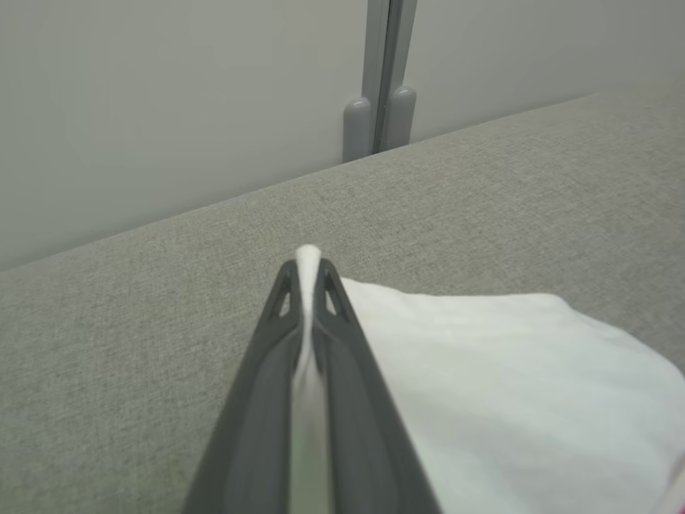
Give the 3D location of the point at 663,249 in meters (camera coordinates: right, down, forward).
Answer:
(0.139, -0.003, 0.156)

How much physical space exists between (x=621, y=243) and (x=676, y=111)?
0.157 meters

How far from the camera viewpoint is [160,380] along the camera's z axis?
122 millimetres

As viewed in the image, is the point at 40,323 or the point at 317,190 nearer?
the point at 40,323

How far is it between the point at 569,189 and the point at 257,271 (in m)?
0.160

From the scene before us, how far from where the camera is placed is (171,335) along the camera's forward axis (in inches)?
5.25

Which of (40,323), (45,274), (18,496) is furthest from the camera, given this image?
(45,274)

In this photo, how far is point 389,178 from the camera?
19.5cm

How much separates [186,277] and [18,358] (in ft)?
0.236

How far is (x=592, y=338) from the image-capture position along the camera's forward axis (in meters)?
0.132

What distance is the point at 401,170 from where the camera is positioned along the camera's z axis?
20.0 centimetres

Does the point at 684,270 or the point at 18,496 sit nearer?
the point at 18,496

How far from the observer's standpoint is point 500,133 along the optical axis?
0.740 feet

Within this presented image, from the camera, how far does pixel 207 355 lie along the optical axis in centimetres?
12.8

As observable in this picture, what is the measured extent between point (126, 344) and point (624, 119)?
312 millimetres

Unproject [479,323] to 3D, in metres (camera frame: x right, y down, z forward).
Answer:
(0.052, 0.026, 0.138)

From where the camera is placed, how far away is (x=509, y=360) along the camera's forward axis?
13.0 centimetres

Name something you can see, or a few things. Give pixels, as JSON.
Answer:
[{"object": "pale wall", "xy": [75, 107]}]
